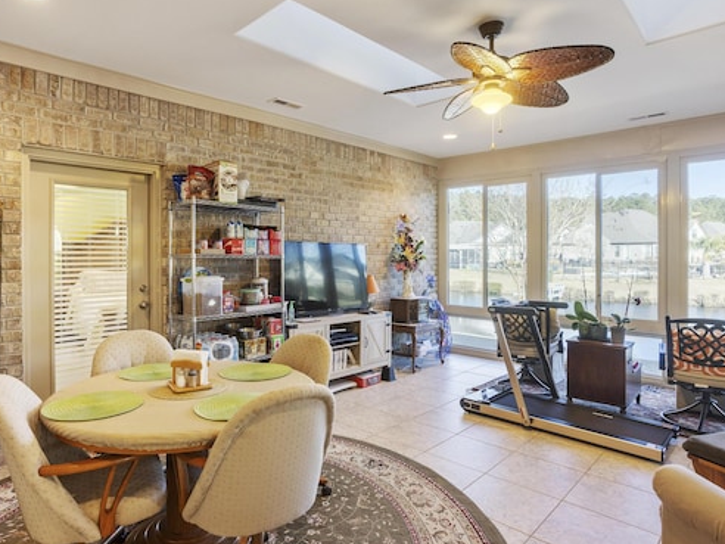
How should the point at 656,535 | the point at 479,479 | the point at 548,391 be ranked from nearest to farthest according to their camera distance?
the point at 656,535
the point at 479,479
the point at 548,391

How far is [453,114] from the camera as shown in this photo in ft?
10.6

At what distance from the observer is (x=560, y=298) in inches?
225

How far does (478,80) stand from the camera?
2.71m

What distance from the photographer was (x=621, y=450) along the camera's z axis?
330 centimetres

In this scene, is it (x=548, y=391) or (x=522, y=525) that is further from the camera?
(x=548, y=391)

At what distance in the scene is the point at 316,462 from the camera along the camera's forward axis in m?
1.76

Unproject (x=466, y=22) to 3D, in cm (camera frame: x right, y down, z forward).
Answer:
(61, -149, 271)

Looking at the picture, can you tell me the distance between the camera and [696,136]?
4778mm

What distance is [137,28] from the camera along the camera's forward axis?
8.60 ft

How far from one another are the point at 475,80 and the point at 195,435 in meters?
2.45

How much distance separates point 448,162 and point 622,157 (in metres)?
2.14

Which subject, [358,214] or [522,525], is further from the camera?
[358,214]

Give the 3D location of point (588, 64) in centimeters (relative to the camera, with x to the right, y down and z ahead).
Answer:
(114, -106, 236)

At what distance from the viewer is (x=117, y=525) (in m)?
1.64

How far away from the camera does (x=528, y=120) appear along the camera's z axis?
15.6 ft

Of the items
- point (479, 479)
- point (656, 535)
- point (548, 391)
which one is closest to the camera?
point (656, 535)

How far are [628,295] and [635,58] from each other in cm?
284

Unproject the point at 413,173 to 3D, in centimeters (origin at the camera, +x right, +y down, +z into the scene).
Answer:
(68, -136, 624)

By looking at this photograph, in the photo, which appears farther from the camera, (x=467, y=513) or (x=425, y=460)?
(x=425, y=460)

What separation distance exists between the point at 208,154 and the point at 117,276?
4.22 feet

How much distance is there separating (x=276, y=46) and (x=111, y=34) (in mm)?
1021

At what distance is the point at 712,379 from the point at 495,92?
9.37 feet
